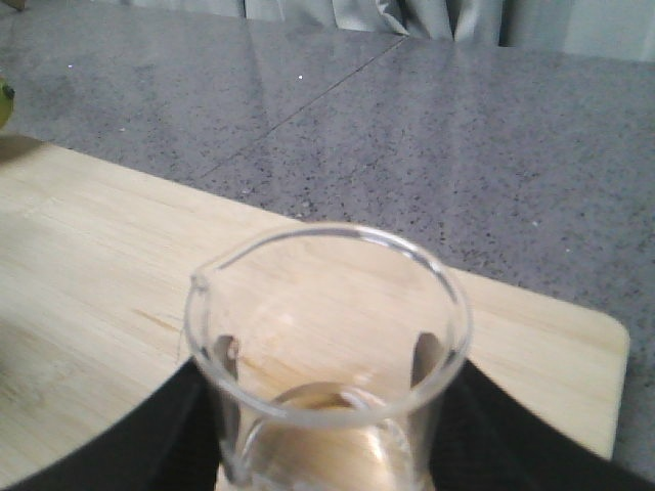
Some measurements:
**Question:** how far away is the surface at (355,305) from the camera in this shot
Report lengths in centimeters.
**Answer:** 11.3

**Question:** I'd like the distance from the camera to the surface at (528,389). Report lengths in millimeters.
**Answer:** 143

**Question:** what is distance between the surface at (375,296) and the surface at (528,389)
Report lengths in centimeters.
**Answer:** 6.3

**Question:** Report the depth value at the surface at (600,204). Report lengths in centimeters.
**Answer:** 24.5

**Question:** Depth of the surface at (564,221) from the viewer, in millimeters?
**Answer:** 235

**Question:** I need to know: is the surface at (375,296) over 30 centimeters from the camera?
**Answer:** No

